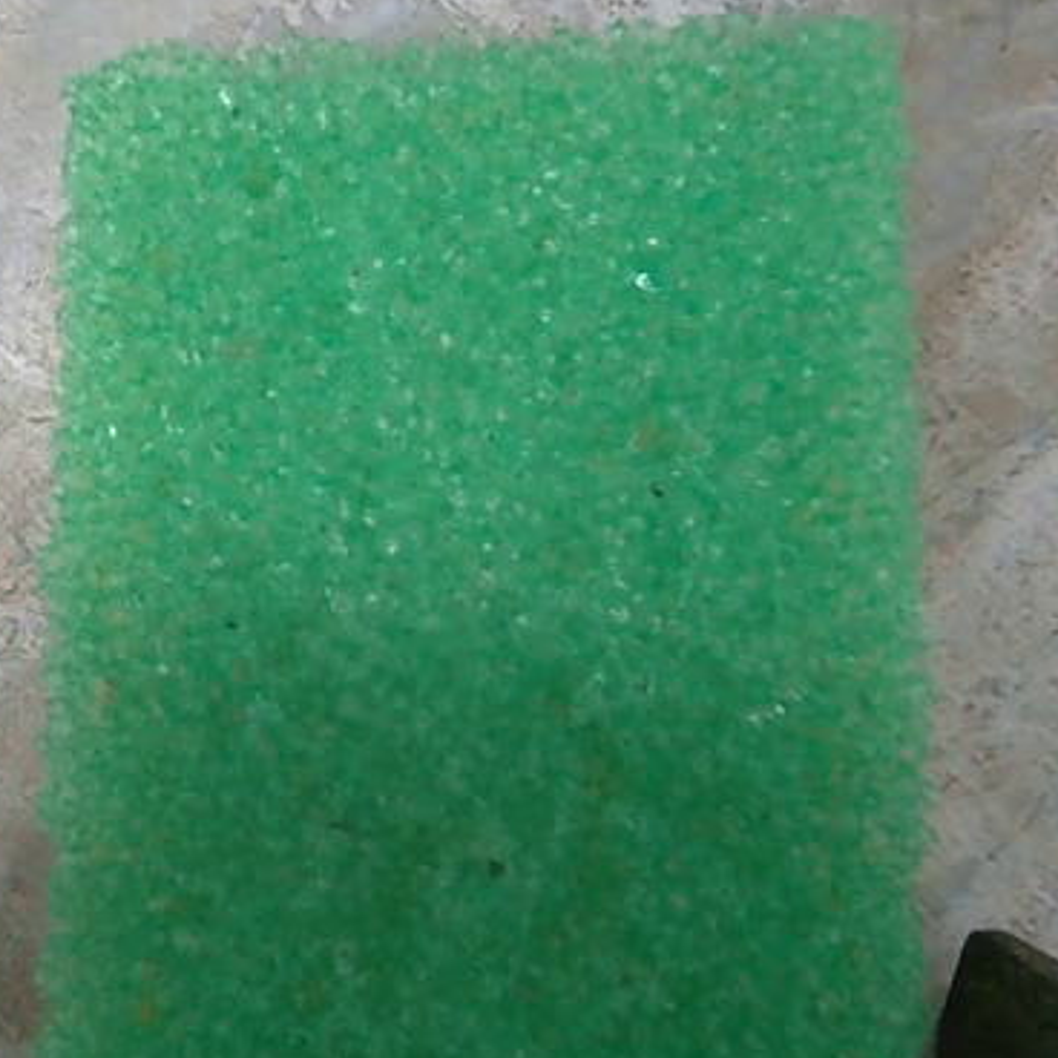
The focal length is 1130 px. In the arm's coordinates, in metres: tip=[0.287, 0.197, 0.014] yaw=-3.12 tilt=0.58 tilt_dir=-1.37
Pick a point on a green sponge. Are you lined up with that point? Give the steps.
Green sponge: pixel (490, 688)
Where the gripper would land: (413, 985)
Gap right in the image ≈ 0.007 m
Gap up in the image ≈ 0.027 m
Image right, in the arm's axes = (cos(yaw), sin(yaw)) = (cos(-3.12), sin(-3.12)) = (-1.000, -0.022)
Image up, in the arm's axes = (-sin(yaw), cos(yaw)) = (0.022, -1.000)
Move = gap right · image right + gap up · image up = 0.007 · (-1.000, -0.022) + 0.027 · (0.022, -1.000) = (-0.006, -0.027) m
Target = tip + move = (0.287, 0.197) + (-0.006, -0.027) = (0.281, 0.170) m
Length of the move = √((-0.006)² + (-0.027)²) = 0.028 m
Lined up (within 0.02 m)? 0.028 ≥ 0.02, so no
